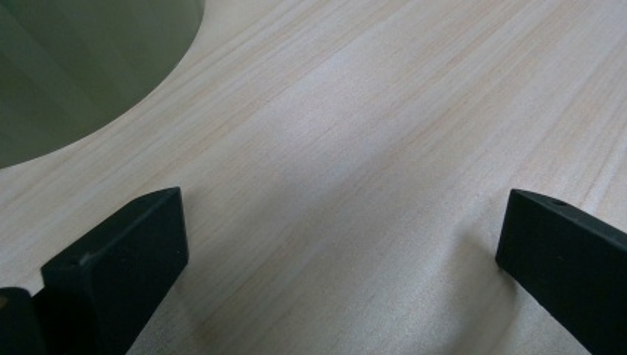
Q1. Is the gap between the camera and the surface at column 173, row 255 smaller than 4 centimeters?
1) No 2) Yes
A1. 1) No

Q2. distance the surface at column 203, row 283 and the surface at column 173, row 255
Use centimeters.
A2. 2.1 centimeters

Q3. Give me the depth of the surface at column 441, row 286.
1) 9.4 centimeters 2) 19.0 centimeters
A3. 1) 9.4 centimeters

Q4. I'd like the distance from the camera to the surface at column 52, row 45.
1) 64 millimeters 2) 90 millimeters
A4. 2) 90 millimeters

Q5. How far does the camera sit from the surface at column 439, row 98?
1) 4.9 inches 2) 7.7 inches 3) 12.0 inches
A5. 1) 4.9 inches

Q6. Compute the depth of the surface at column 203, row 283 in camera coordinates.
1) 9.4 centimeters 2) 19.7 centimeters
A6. 1) 9.4 centimeters

